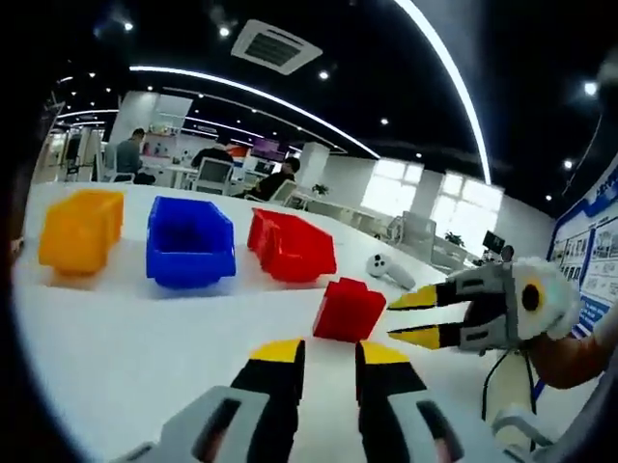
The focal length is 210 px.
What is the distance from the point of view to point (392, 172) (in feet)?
16.388

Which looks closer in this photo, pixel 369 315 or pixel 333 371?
pixel 333 371

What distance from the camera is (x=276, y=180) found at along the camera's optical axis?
2281 mm

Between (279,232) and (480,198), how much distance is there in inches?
196.53

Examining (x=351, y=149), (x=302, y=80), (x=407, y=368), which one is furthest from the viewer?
(x=351, y=149)

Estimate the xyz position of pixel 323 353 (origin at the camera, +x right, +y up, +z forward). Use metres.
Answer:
(0.000, -0.107, 0.191)

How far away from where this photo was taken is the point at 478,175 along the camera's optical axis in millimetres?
3518

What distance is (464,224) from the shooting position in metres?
3.785

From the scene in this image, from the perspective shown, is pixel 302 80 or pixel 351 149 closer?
pixel 302 80

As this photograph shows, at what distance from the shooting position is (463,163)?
345.7cm

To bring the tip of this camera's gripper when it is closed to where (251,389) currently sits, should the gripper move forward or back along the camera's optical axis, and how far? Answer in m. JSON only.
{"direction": "back", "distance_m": 0.063}

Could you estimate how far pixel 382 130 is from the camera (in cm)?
370.6

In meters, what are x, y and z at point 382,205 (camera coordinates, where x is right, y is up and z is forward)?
(1.567, 1.151, 5.134)

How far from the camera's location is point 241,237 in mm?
438

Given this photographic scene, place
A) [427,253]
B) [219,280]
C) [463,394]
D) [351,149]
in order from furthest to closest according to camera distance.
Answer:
[351,149], [427,253], [219,280], [463,394]

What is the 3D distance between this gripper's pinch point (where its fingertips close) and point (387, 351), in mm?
49

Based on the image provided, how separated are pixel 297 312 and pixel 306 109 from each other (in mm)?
4517

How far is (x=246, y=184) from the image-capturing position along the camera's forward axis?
2967 millimetres

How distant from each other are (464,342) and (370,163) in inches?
228.82

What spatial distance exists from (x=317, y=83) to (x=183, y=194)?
10.231 feet

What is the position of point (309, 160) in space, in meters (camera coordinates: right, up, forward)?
(-0.397, 2.543, 5.423)

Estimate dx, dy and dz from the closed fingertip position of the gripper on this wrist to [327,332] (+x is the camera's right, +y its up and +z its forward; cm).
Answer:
(0.7, -4.1, 8.9)

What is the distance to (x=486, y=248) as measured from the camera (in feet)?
11.136

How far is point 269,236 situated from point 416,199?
16.585ft

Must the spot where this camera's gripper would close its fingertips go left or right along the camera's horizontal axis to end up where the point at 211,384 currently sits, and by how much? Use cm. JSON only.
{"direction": "left", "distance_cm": 8.1}

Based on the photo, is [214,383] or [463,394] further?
[463,394]

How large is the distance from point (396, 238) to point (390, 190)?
1694mm
